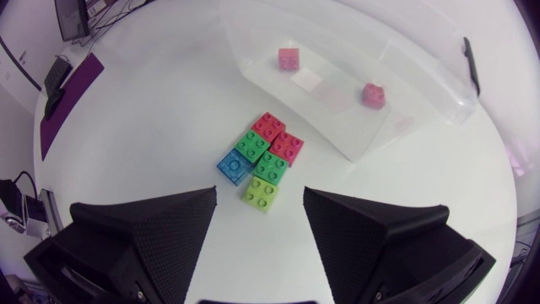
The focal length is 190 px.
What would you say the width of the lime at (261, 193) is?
3.1 centimeters
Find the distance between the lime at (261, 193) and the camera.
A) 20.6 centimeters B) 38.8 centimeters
A) 20.6 centimeters
